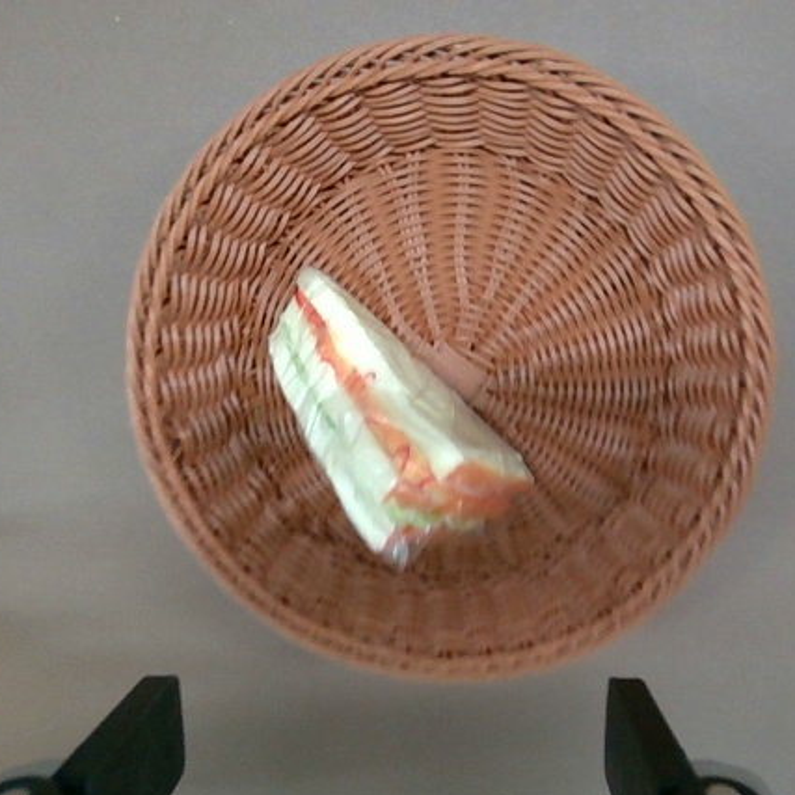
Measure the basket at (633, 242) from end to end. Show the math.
Physical size ≈ 28.7 cm
Opposite edges: (129, 357), (773, 357)
Apparent size = 773 - 129 = 644 px
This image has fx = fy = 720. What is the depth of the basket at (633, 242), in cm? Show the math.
Distance = focal length × physical size / apparent size = 720 × 28.7 / 644 = 32.1 cm
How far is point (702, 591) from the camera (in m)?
0.41
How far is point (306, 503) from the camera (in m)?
0.39
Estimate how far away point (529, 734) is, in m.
0.43
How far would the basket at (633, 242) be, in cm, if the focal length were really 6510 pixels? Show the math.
Distance = focal length × physical size / apparent size = 6510 × 28.7 / 644 = 290.1 cm
